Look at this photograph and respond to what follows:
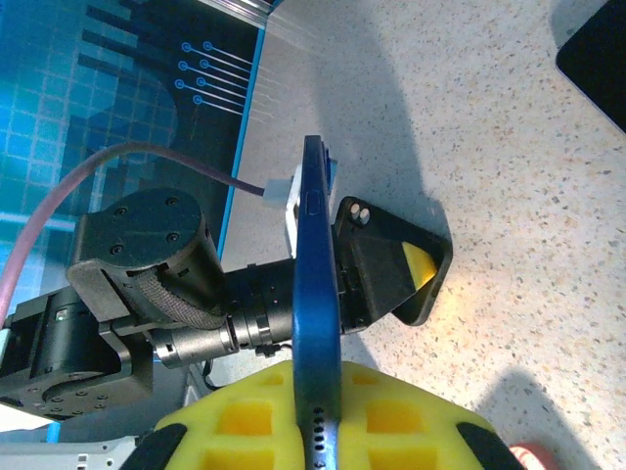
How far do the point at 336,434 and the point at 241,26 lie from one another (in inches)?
35.04

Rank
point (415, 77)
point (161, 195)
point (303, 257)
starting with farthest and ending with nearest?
point (415, 77) > point (161, 195) > point (303, 257)

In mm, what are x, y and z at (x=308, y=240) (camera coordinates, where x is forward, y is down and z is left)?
(78, 0, 1)

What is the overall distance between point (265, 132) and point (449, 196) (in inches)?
17.31

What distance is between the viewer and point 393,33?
0.389 meters

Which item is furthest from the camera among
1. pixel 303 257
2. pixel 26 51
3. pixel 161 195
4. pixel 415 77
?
pixel 26 51

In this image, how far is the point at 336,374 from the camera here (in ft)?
0.201

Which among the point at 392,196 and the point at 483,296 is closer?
the point at 483,296

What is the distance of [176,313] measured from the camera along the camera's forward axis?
19.9 centimetres

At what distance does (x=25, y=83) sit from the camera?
2.080ft

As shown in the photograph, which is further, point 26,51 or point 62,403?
point 26,51

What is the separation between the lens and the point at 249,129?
0.733 meters

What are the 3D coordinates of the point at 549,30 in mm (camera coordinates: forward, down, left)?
(245, -135, -152)

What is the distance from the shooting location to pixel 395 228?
1.076 feet

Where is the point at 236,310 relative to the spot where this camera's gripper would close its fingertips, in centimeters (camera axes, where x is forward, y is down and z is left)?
(15.2, 1.1, 5.1)

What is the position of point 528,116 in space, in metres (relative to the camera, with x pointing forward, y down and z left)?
(0.249, -0.080, -0.140)

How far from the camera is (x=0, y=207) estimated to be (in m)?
0.636

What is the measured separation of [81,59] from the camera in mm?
668

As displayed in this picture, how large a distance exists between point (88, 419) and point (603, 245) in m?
0.860

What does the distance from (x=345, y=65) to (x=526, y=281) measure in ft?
1.124

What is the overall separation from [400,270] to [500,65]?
6.50 inches

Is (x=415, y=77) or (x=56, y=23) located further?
(x=56, y=23)

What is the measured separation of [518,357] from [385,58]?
0.310 m

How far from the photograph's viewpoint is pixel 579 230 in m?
0.211

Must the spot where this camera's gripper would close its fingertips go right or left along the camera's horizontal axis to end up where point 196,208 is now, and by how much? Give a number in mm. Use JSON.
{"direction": "left", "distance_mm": 65}

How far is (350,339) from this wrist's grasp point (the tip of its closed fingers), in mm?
286

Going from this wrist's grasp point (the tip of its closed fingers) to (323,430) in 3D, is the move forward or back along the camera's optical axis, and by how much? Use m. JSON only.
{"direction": "back", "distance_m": 0.028}
